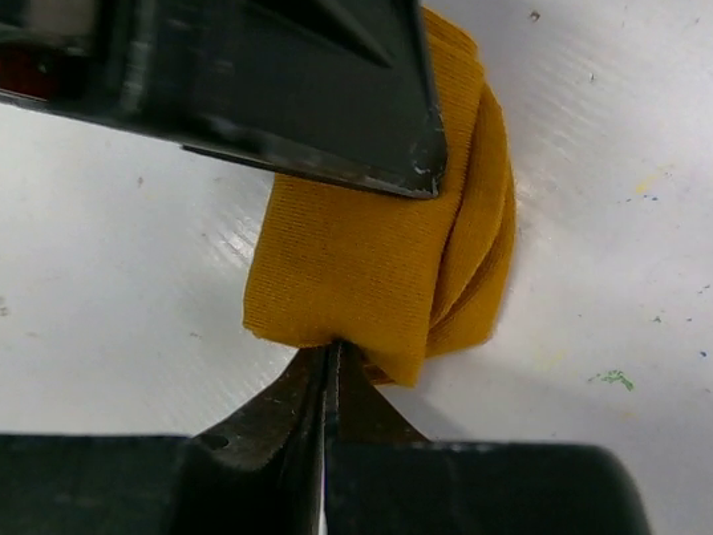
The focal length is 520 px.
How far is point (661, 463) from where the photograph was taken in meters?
0.13

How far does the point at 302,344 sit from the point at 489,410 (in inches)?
2.22

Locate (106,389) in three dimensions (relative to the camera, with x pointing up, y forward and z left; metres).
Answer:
(-0.045, 0.190, 0.092)

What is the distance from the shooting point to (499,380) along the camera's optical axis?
14.5 cm

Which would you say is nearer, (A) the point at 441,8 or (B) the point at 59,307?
(A) the point at 441,8

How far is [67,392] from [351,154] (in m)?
0.17

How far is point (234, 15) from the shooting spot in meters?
0.06

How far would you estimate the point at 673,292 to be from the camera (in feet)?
0.44

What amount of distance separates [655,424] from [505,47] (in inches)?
4.34

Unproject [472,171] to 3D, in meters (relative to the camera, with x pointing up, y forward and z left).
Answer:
(0.024, 0.133, -0.029)

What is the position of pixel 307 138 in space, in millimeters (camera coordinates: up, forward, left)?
(20, 80, 8)

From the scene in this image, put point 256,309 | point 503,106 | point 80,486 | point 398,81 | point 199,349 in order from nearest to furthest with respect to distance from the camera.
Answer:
1. point 80,486
2. point 398,81
3. point 256,309
4. point 503,106
5. point 199,349

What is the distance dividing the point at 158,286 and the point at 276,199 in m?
0.08

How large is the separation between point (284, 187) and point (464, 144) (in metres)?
0.04

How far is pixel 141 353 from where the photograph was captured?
18.5 cm

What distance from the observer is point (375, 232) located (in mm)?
127

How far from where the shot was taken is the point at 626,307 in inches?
5.36

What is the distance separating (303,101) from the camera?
0.08 metres

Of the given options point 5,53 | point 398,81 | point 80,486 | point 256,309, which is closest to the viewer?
point 80,486

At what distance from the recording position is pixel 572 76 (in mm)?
145

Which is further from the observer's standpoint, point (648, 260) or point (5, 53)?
point (648, 260)

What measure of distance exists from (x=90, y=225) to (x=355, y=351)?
12.9 centimetres

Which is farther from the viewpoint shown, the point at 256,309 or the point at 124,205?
the point at 124,205
